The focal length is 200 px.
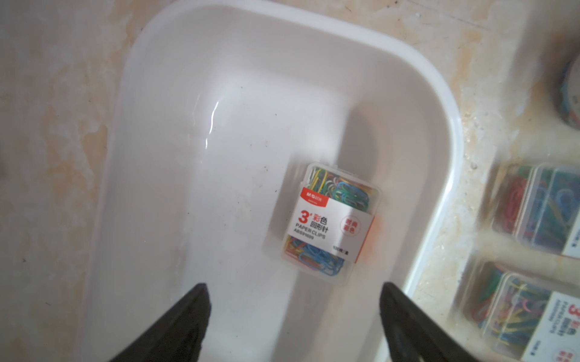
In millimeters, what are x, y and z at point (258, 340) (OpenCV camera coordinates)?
(-30, 129, 173)

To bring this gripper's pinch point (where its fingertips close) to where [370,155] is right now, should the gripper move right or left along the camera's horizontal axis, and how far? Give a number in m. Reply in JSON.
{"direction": "right", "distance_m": 0.055}

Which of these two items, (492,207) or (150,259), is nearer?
(492,207)

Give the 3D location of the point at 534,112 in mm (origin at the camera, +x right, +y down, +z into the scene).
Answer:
(162, -42, 136)

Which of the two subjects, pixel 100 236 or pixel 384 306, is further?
pixel 100 236

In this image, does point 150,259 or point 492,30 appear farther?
point 150,259

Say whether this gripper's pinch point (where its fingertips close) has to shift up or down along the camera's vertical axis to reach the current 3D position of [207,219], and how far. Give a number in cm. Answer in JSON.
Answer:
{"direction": "up", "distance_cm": 1.9}

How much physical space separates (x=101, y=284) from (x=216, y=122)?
0.608 feet

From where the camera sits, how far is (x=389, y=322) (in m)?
0.09

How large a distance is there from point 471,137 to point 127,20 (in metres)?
0.28

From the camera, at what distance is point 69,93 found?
17.7 centimetres

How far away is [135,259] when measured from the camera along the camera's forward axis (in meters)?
0.19

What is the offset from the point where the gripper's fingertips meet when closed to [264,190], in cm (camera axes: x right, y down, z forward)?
(-2.2, -4.2, 6.4)

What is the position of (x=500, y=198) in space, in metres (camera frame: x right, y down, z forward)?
(0.147, 0.013, 0.144)

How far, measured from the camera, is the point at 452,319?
6.17 inches

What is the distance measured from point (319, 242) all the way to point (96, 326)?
0.787ft

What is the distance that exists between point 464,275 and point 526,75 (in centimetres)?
13.6

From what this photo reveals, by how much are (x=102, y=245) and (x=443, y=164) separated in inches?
10.74

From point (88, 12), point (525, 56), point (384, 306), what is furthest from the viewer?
point (88, 12)

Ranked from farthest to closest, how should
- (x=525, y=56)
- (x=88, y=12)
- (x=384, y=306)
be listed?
(x=88, y=12) > (x=525, y=56) > (x=384, y=306)

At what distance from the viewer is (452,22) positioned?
13.6cm

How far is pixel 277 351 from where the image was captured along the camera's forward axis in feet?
0.56

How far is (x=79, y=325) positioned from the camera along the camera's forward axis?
0.20m

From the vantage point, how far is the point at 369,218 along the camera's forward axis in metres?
0.13

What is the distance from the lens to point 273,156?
6.13 inches

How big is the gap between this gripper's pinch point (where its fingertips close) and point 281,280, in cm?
7.5
